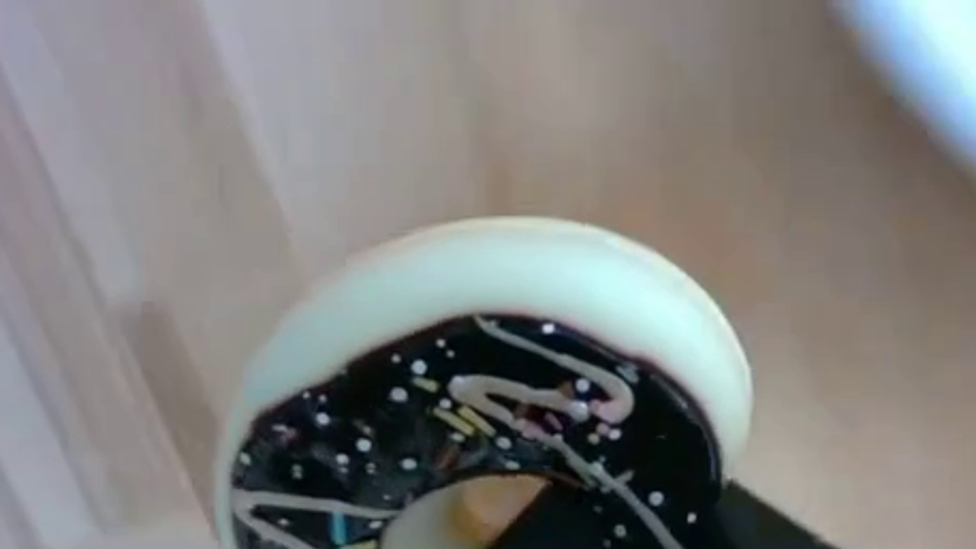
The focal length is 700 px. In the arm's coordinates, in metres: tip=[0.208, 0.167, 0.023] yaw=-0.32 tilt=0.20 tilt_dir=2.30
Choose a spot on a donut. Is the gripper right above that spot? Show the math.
Donut: at (511, 353)
Spot straight below the gripper: (648, 491)
Offset right in the picture ≈ -0.015 m
Offset up in the picture ≈ 0.028 m
Picture right, in the arm's axes = (cos(yaw), sin(yaw)) = (cos(-0.32), sin(-0.32)) = (0.949, -0.315)
Picture up, in the arm's axes = (-sin(yaw), cos(yaw)) = (0.315, 0.949)
Move = offset right × picture right + offset up × picture up = -0.015 × (0.949, -0.315) + 0.028 × (0.315, 0.949) = (-0.005, 0.031) m
Target = tip + move = (0.208, 0.167) + (-0.005, 0.031) = (0.203, 0.198) m
Distance to move = √((-0.005)² + 0.031²) = 0.031 m
Lined up (within 0.02 m)? 0.031 ≥ 0.02, so no
